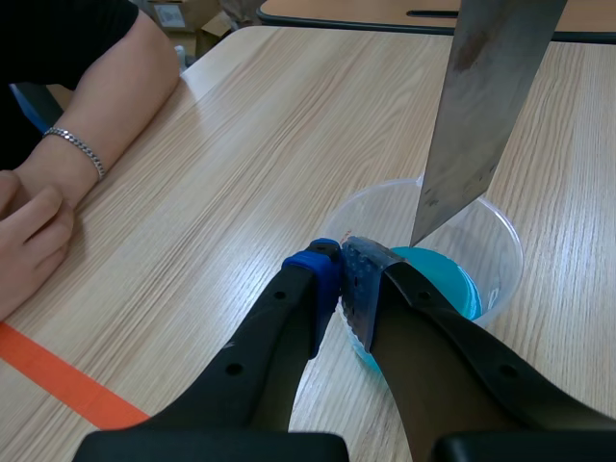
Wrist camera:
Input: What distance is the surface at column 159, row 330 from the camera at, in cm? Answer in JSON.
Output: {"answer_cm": 27}
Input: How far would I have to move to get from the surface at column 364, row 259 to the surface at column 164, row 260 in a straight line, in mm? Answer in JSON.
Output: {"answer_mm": 243}
